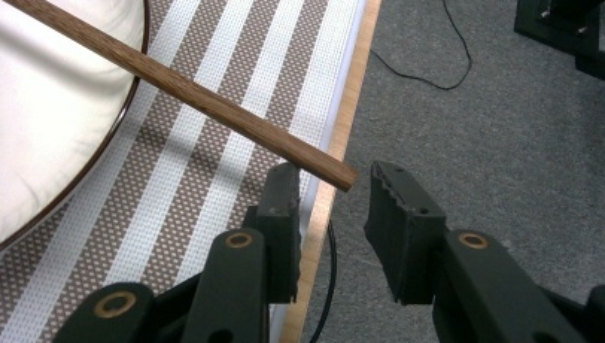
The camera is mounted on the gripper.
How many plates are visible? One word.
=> One
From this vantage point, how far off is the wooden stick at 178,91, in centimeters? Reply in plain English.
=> It's roughly 8.6cm from the lens.
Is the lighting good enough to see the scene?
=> Yes, the scene is lit well enough to make out clearly.
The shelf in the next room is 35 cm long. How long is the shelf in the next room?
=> 35 cm
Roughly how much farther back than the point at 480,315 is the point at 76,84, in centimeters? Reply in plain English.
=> That's about 6.8cm.
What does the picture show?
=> A black gripper is near the end of a brown wooden stick that lies across a white plate with a dark rim and extends over a striped mat at a table's edge, with a grey floor beyond.
